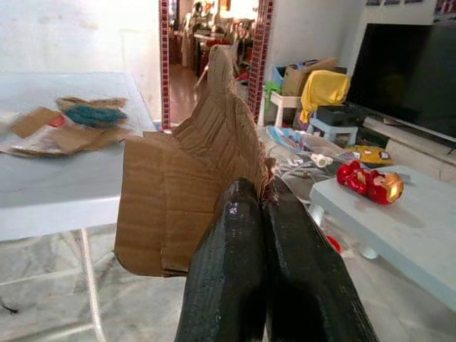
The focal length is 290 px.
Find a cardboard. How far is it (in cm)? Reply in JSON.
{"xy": [176, 174], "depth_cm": 14.2}
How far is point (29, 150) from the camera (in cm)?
40.9
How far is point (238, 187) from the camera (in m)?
0.083
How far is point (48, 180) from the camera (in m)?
0.361
